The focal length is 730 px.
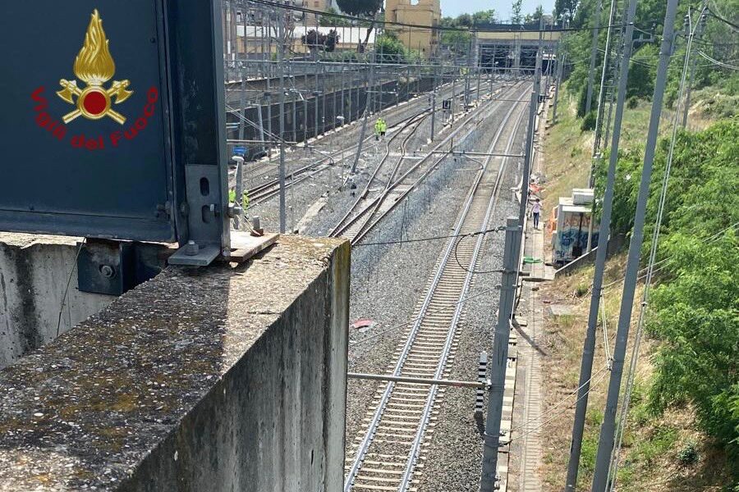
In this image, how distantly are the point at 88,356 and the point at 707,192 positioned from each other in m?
10.4

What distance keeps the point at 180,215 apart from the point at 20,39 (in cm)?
100

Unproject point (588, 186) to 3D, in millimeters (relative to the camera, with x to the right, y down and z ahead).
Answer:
(6587, -1792, 21828)

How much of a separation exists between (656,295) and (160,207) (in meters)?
7.17

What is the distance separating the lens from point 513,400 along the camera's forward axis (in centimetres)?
1163

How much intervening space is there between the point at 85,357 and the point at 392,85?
48350mm

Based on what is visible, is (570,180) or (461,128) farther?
(461,128)

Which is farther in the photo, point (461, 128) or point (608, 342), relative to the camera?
point (461, 128)

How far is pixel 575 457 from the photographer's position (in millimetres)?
8406

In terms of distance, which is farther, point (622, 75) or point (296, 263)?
point (622, 75)

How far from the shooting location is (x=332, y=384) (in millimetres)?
3549

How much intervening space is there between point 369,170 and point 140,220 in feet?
72.4

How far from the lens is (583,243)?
17.8 m

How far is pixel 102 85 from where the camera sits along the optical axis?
3.12m

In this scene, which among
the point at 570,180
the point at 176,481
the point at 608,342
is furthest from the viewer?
the point at 570,180

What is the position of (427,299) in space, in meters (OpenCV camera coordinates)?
(1.18, 1.09, 14.73)

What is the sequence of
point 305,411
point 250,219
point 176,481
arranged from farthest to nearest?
point 250,219
point 305,411
point 176,481

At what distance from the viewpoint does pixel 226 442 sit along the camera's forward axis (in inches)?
86.6

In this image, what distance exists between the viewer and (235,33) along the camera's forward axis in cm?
1764

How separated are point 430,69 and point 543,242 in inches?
740

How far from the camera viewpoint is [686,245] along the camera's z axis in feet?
28.1

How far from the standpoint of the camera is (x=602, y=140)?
26328 millimetres

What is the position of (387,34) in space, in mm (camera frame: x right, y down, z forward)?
(980, -11736, 40250)
